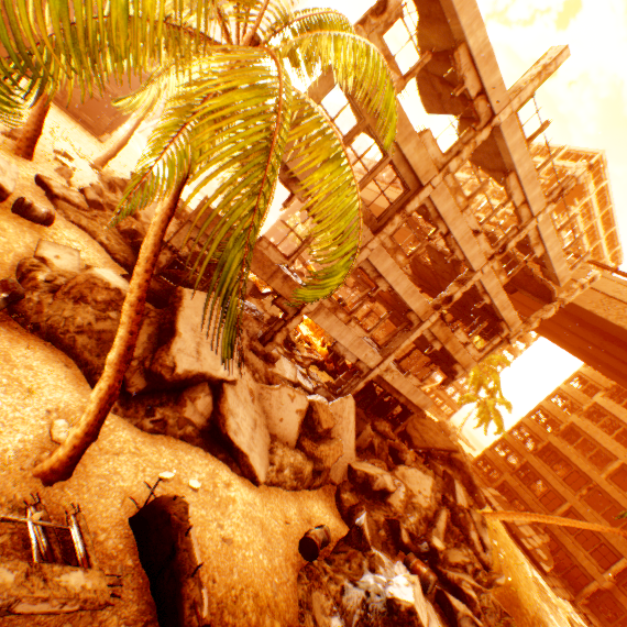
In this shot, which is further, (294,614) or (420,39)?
(420,39)

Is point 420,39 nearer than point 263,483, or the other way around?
point 263,483

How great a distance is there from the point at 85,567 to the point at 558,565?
49.1 meters

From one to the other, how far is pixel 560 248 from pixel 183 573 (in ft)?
60.0

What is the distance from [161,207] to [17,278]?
561 cm

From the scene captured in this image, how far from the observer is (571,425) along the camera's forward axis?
36313mm

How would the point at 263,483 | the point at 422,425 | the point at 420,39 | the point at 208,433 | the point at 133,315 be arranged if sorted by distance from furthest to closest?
1. the point at 422,425
2. the point at 420,39
3. the point at 263,483
4. the point at 208,433
5. the point at 133,315

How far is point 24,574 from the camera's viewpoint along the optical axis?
3.88 meters

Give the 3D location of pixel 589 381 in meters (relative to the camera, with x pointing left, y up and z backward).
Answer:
(-32.24, -7.85, -41.53)

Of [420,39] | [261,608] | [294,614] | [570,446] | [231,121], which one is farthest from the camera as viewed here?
[570,446]

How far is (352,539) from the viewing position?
31.4ft

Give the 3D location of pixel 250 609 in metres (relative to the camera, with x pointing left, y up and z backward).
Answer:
(1.14, -5.32, -6.54)

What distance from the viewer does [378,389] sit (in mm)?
28414

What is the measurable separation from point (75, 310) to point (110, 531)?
5014 millimetres

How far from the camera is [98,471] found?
6.34 metres

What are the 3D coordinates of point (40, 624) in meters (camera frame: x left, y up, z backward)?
(3.35, -3.80, -4.47)

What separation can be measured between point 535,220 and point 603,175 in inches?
1976

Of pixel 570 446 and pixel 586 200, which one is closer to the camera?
pixel 570 446

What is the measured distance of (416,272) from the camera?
24702mm

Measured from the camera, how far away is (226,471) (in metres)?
8.37

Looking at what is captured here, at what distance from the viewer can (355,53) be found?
4290 mm

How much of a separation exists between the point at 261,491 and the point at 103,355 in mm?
5082

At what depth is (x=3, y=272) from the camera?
819 centimetres
